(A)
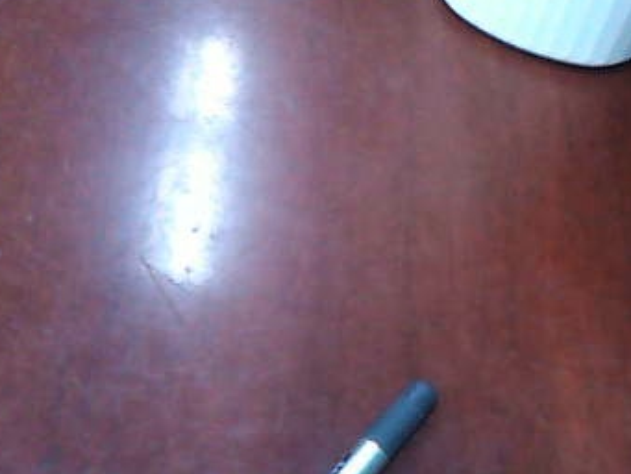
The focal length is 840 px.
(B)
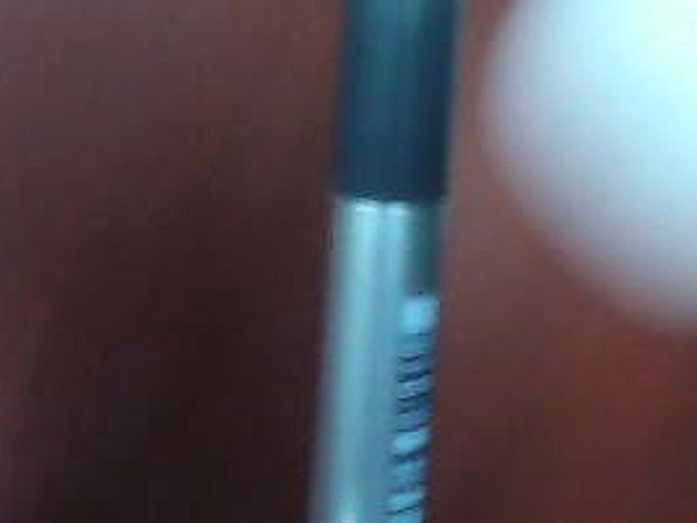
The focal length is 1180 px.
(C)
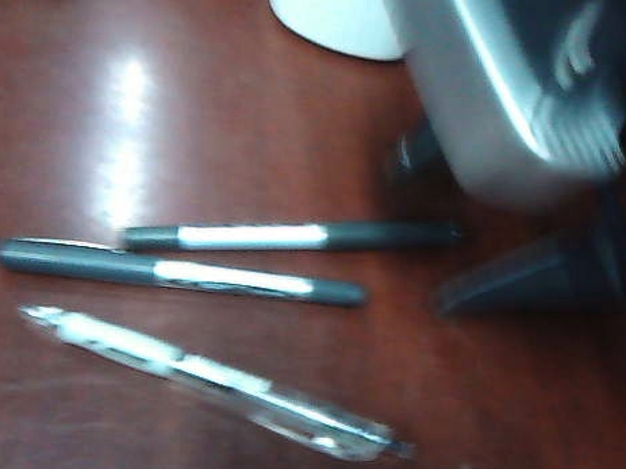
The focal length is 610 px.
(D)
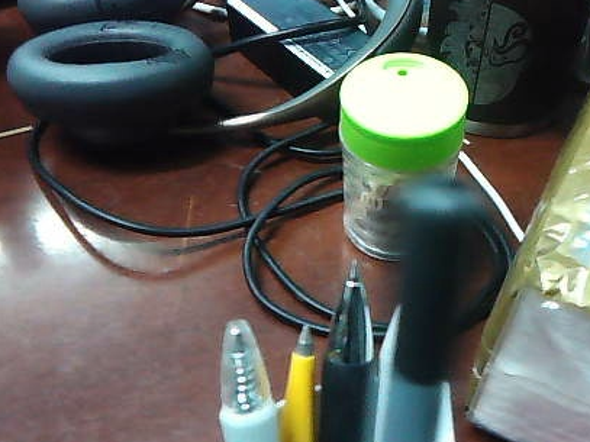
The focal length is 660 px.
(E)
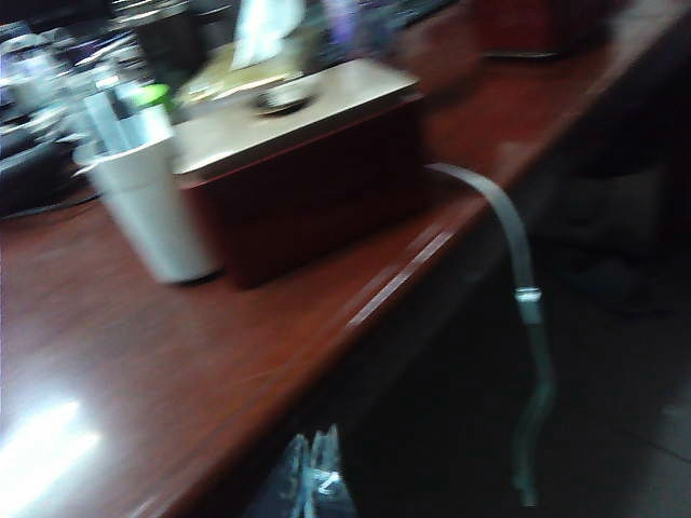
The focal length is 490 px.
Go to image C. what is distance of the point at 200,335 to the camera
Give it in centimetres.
22.6
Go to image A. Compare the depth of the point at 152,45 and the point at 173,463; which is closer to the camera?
point at 173,463
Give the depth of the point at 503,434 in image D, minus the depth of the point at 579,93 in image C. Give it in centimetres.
9.3
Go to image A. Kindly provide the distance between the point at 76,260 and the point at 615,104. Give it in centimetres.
18.3
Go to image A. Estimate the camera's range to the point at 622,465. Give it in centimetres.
21.6
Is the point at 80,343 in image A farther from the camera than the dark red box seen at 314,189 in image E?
No.
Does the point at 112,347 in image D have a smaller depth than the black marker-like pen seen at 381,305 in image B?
No.
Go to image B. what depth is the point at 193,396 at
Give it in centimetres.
19.5
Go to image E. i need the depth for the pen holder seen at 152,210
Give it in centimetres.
30.7
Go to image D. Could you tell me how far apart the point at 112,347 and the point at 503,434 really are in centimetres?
15.7
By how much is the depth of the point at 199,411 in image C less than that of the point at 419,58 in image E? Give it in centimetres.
42.3
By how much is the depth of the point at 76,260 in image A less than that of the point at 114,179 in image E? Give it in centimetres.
5.3
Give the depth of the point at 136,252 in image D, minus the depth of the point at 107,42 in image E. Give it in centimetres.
-77.7
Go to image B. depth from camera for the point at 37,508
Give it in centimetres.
18.9
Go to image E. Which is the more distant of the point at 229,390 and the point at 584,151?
point at 584,151
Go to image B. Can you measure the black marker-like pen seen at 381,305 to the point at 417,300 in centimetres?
0.3
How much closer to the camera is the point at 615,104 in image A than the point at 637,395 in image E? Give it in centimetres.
76.8
